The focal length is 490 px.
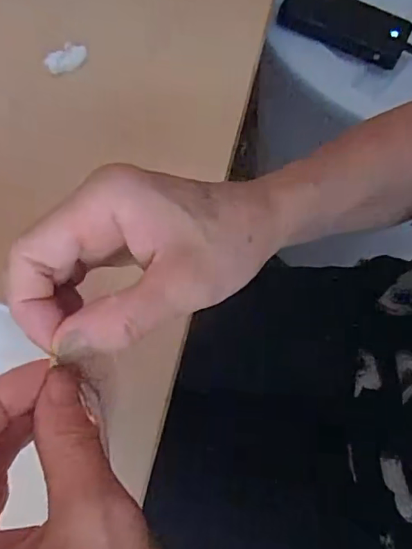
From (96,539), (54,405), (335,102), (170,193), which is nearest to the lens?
(96,539)

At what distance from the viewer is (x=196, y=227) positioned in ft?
0.68

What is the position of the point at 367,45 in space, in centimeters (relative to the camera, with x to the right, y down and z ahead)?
(19.8, -28.0, 59.1)

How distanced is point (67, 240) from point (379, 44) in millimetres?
544

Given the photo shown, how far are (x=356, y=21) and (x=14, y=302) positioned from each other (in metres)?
0.58

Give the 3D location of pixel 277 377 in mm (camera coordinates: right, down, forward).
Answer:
(65, 94, 449)

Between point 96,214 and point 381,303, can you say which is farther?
point 381,303

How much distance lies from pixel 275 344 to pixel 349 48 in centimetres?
39.1

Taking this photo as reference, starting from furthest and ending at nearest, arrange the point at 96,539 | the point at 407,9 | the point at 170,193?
the point at 407,9
the point at 170,193
the point at 96,539

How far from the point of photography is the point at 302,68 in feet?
1.94

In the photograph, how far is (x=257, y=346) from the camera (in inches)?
17.89

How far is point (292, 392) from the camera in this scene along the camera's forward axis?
17.54 inches

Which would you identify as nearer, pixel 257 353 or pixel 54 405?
pixel 54 405

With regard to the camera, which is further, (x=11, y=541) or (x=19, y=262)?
(x=19, y=262)

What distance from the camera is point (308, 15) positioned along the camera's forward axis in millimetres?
601

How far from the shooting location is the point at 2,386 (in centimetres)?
18.6

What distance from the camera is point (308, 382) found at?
0.45m

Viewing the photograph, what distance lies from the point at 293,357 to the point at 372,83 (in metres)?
0.35

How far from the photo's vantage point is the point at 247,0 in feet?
2.31

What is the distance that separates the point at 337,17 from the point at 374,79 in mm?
94

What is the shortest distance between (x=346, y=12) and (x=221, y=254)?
1.750 feet

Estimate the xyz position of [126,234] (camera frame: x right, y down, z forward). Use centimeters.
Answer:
(-3.4, -1.7, 20.6)

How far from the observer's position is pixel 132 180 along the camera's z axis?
0.21 m
